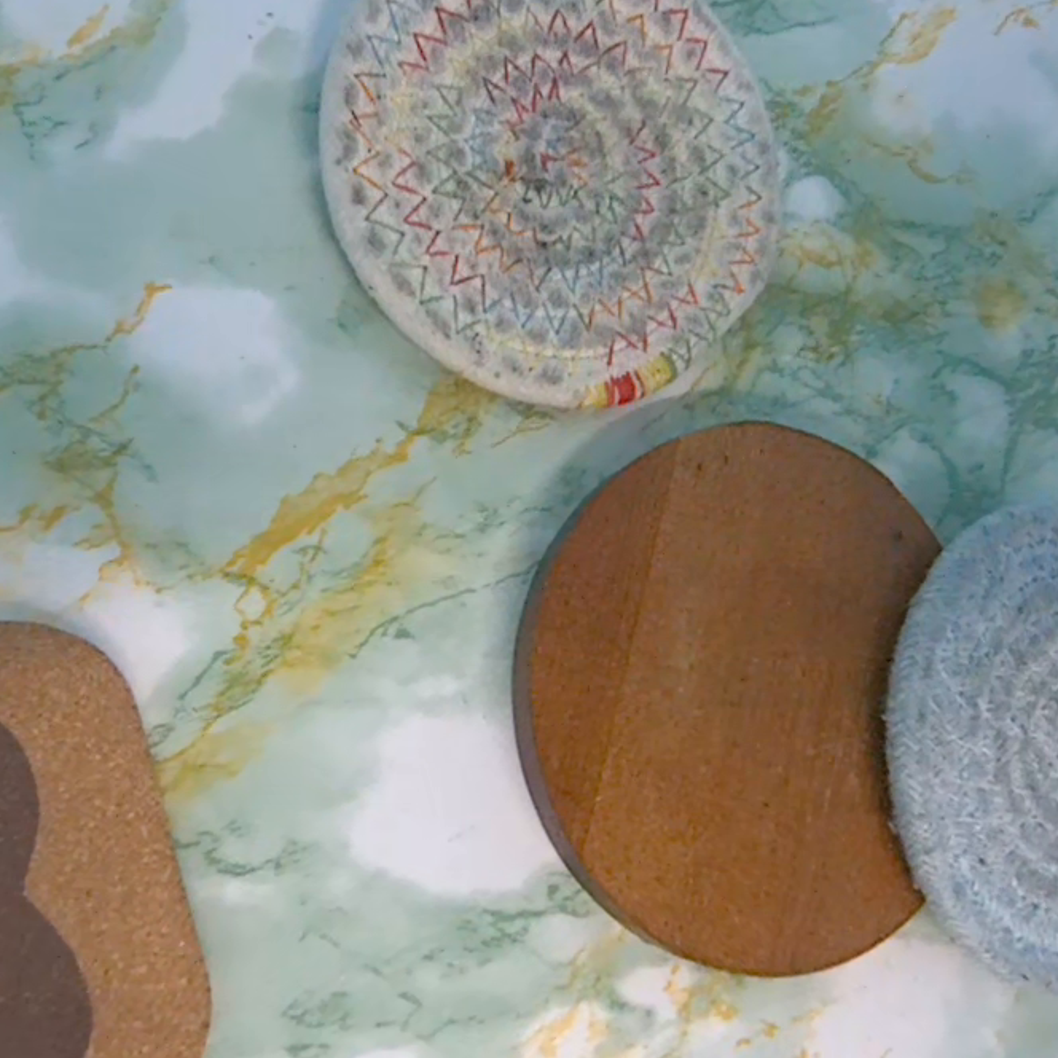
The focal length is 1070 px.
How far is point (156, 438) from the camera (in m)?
0.21
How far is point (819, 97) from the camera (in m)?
0.26
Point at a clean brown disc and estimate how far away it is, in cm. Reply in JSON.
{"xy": [730, 580], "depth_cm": 23.0}
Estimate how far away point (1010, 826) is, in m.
0.23
